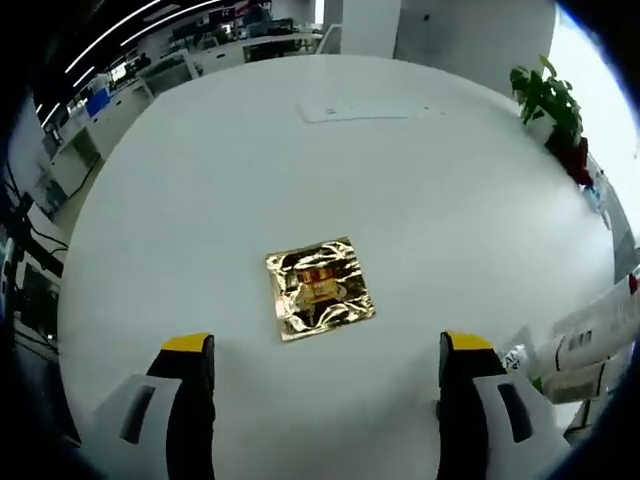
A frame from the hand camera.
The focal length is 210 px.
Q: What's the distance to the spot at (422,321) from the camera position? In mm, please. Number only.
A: 130
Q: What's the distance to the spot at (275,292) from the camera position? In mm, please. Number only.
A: 140
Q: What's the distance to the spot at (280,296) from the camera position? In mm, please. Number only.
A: 139
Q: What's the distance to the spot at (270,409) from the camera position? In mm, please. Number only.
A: 99
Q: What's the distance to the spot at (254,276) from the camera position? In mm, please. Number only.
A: 146
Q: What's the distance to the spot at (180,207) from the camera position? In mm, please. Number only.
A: 178
